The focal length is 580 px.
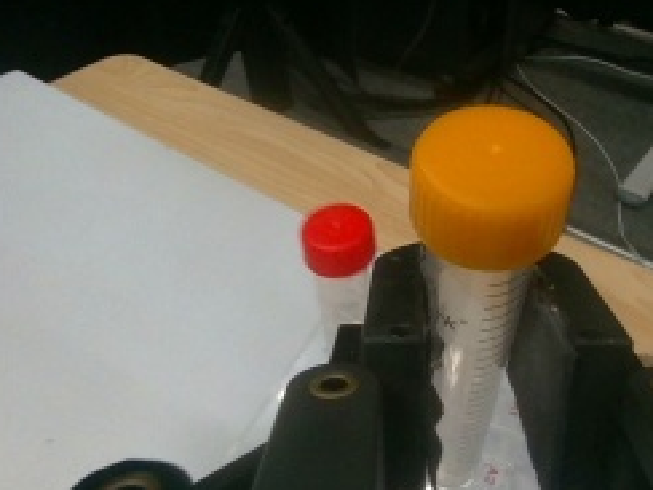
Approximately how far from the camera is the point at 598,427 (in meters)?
0.071

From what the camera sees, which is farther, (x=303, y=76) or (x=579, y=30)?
(x=579, y=30)

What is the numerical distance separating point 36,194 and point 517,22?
4.607 feet

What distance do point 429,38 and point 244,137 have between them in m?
1.115

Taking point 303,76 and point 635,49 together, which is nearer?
point 303,76

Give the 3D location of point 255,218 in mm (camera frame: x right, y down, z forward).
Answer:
(-42, -16, 369)

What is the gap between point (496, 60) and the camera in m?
1.545

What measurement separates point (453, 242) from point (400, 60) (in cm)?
152.5

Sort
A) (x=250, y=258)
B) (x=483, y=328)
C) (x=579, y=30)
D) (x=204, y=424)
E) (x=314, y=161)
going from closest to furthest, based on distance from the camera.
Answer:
1. (x=483, y=328)
2. (x=204, y=424)
3. (x=250, y=258)
4. (x=314, y=161)
5. (x=579, y=30)

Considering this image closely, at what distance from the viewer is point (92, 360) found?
0.993ft

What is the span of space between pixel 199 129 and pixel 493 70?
1282 millimetres

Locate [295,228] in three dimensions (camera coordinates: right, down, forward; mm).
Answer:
(-17, -9, 358)

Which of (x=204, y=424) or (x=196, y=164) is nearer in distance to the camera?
(x=204, y=424)

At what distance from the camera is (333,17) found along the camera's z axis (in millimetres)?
1437

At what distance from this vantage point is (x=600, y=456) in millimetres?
73

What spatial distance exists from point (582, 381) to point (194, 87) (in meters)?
0.515

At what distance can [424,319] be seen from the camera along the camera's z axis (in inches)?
3.09

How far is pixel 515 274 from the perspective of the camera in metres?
0.076

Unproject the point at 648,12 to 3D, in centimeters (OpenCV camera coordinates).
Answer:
(102.7, -74.8, 174.4)

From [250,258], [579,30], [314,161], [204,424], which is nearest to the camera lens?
[204,424]

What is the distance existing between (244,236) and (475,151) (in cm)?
30.4

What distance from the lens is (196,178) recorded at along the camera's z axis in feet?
1.328

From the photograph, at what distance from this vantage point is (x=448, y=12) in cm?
140.5
